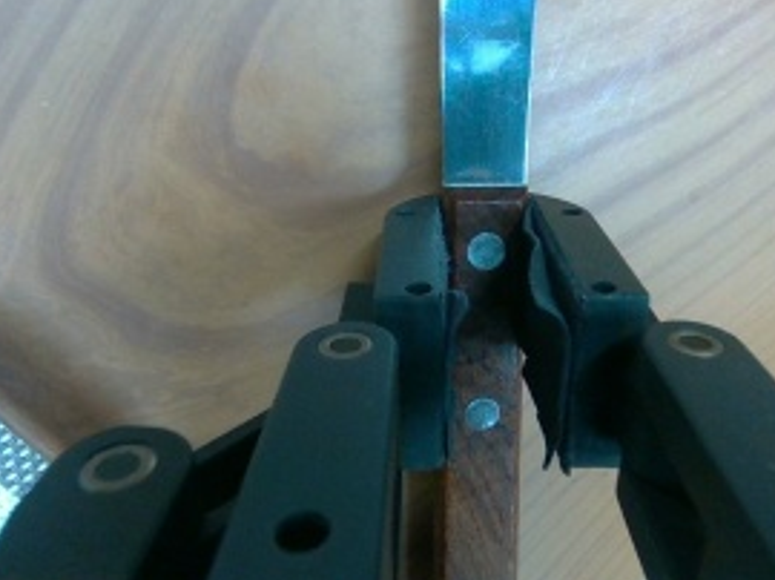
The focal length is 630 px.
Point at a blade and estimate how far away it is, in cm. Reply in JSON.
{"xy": [492, 153], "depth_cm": 9.5}
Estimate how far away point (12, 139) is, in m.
0.087
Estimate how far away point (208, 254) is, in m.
0.099
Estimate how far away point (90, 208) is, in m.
0.092
